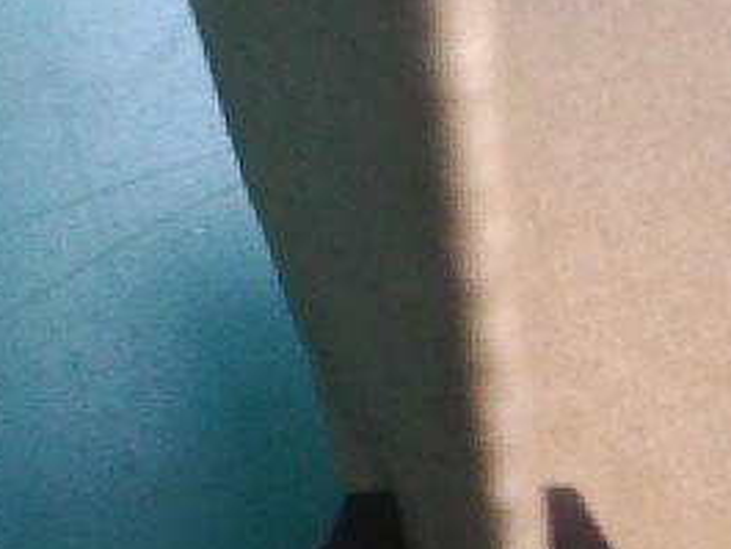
Which is at a greater distance from the camera, the point at (92,158) or the point at (627,233)?
Answer: The point at (92,158).
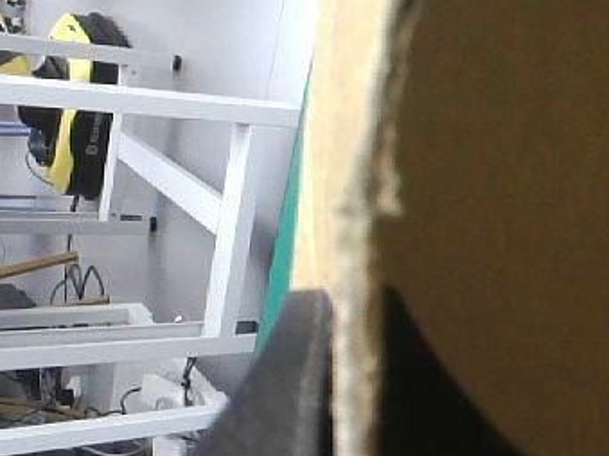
Which is at a greater distance from the camera, the point at (130,277) or the point at (297,417)?
Answer: The point at (130,277).
